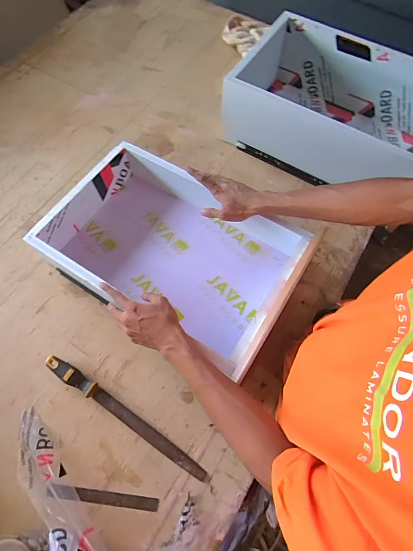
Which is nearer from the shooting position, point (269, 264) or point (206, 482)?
point (206, 482)

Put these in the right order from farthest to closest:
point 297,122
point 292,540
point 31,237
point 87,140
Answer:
1. point 87,140
2. point 297,122
3. point 31,237
4. point 292,540

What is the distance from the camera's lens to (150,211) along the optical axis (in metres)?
0.797

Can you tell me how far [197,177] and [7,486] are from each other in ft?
2.223

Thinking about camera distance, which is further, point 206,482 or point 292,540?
point 206,482

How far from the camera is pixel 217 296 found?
69.4 cm

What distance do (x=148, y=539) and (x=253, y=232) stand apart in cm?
62.6

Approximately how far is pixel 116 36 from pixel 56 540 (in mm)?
1421

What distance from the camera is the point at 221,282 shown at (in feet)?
2.326

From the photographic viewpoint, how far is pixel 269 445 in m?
0.407

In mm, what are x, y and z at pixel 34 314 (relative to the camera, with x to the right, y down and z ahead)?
(-371, 85, 689)

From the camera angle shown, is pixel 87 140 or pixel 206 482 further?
pixel 87 140

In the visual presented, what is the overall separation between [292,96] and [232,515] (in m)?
1.115

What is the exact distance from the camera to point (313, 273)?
745mm

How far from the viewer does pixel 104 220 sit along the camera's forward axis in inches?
30.80

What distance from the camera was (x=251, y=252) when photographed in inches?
29.13

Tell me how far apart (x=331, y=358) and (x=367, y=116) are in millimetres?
854

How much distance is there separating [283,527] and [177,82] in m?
1.127

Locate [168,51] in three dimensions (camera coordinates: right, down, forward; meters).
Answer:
(-0.130, -0.774, 1.101)

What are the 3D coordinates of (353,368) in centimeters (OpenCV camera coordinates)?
(16.8, 10.6, 36.3)

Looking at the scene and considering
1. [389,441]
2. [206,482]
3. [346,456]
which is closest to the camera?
[389,441]

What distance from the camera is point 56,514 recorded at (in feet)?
1.738

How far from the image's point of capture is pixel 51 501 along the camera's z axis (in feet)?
1.780
